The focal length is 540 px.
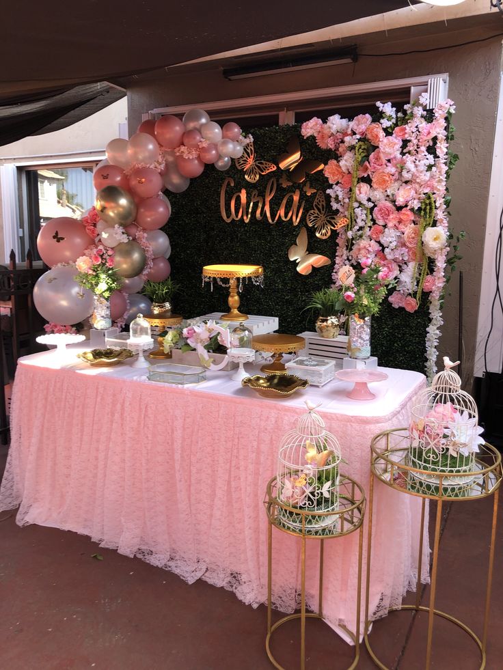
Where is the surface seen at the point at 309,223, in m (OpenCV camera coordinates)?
(0.42, -0.81, 3.93)

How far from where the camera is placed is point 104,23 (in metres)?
2.19

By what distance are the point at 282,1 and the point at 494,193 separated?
8.33 ft

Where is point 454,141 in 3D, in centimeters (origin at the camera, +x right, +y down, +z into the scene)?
(157, -150, 420)

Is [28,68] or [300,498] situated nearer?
[300,498]

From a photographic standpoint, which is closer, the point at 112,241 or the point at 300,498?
the point at 300,498

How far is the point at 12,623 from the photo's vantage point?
2146mm

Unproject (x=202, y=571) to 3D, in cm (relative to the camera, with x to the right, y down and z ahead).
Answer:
(-22, 107, 245)

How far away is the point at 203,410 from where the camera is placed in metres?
2.41

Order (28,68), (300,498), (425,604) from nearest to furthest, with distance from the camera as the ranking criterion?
(300,498), (425,604), (28,68)

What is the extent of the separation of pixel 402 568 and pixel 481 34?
3.80 meters

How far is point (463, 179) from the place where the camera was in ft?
13.8

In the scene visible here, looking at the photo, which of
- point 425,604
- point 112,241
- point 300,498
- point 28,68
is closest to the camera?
point 300,498

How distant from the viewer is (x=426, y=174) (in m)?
3.45

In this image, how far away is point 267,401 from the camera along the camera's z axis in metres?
2.27

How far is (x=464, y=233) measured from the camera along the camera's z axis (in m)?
3.96

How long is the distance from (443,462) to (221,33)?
216 cm

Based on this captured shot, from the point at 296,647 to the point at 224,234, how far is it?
3.04m

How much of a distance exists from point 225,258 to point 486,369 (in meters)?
2.24

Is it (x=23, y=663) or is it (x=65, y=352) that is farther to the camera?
(x=65, y=352)

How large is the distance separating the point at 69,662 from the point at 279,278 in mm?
2814

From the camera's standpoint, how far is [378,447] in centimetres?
205

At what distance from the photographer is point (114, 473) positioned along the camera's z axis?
8.65ft
